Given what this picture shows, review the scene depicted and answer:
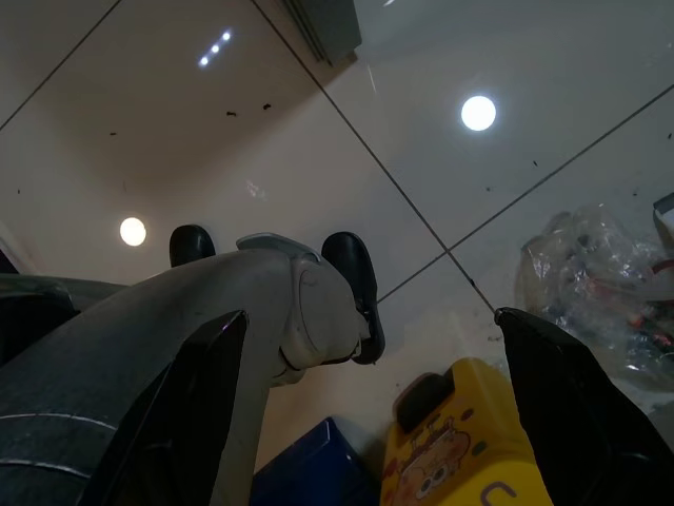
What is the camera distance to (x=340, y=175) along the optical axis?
60.5cm

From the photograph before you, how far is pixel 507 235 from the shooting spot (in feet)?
1.883

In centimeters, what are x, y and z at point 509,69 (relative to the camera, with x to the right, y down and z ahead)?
(22.9, -22.8, 55.6)

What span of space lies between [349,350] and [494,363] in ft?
1.076

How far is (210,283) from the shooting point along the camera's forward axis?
0.187 m

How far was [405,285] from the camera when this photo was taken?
613 mm

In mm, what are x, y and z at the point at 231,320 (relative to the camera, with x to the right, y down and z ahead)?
(-26, 19, 106)

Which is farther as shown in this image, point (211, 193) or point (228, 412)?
point (211, 193)

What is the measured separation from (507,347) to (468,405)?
16.39 inches

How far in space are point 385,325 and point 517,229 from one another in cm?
22.6

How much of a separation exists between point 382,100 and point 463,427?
41.7 centimetres

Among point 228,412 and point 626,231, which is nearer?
point 228,412

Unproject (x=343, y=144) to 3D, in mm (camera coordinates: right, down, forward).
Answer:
(13, -138, 598)

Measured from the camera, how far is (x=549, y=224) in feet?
1.823

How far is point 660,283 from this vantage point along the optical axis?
501mm

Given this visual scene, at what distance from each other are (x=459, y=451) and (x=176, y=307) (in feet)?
1.185

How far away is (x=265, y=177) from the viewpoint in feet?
2.030

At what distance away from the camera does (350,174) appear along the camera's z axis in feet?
1.978

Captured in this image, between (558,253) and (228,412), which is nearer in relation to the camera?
(228,412)

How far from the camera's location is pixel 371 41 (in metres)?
0.570

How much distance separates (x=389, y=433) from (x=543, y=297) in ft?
0.971
